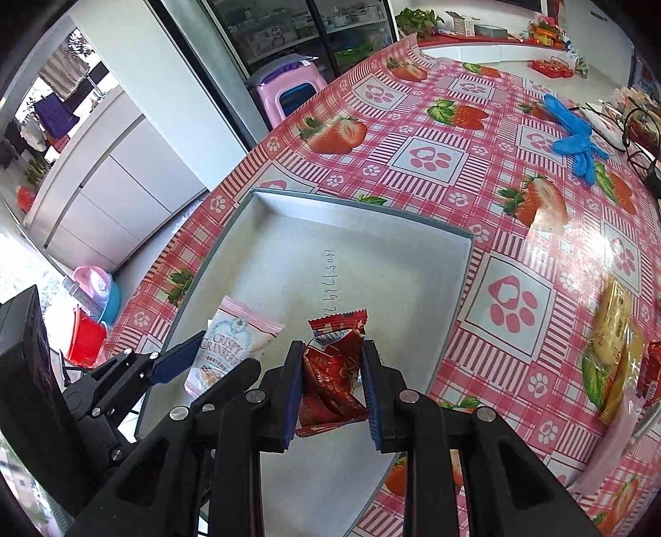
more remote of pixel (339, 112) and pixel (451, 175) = pixel (339, 112)
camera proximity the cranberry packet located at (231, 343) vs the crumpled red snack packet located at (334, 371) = the crumpled red snack packet
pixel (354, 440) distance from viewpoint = 15.0 cm
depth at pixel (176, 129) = 76.7 cm
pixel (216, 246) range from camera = 21.8 cm
